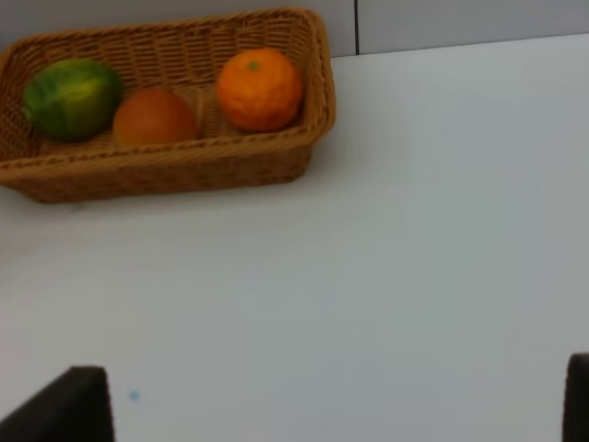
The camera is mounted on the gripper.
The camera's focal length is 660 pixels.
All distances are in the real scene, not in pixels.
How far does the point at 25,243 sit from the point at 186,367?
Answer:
roughly 0.195 metres
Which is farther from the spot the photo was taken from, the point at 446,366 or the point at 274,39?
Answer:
the point at 274,39
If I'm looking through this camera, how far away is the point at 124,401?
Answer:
roughly 0.437 metres
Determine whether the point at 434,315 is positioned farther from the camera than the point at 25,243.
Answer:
no
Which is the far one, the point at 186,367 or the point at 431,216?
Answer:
the point at 431,216
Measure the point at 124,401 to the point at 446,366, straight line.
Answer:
roughly 0.211 metres
